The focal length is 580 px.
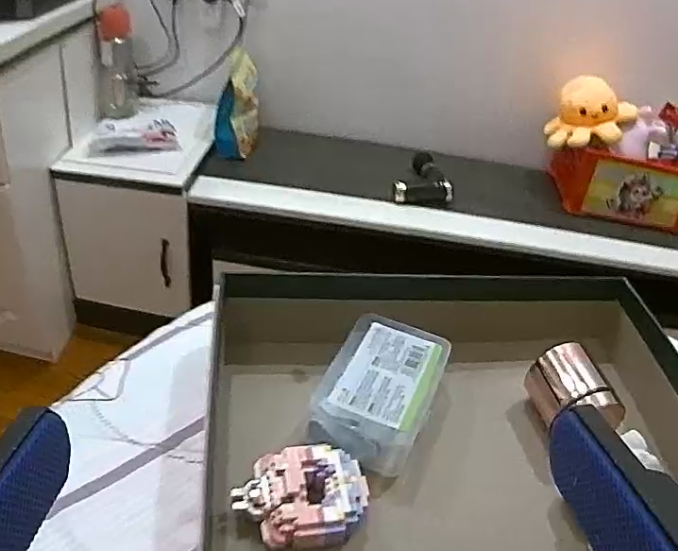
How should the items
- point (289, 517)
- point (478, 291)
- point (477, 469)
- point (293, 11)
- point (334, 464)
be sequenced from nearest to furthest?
1. point (289, 517)
2. point (334, 464)
3. point (477, 469)
4. point (478, 291)
5. point (293, 11)

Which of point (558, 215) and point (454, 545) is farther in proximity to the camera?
point (558, 215)

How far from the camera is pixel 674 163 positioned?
118.8cm

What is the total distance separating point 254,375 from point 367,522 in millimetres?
115

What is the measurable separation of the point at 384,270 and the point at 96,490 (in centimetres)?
92.9

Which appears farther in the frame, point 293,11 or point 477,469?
point 293,11

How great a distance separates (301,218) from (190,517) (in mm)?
859

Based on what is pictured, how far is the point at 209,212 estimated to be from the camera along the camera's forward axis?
1121mm

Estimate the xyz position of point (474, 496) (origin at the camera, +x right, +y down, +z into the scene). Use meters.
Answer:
(0.074, 0.120, 0.294)

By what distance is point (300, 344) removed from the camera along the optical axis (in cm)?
35.8

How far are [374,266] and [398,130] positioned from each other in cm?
39.5

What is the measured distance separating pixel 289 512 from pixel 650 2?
1364 mm

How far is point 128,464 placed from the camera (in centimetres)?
28.4

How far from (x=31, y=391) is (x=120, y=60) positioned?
77.5cm

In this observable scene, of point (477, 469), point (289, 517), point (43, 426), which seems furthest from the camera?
point (477, 469)

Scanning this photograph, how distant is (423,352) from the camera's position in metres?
0.33

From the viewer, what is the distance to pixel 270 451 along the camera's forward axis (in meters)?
0.30

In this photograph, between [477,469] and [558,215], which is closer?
[477,469]

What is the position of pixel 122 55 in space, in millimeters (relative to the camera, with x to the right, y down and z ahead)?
(-491, -498, 1191)

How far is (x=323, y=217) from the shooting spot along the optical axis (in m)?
1.09

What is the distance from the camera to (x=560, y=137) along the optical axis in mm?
1168

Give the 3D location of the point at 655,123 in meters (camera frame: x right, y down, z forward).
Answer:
(0.743, -0.341, 1.178)

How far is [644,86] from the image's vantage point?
1235mm
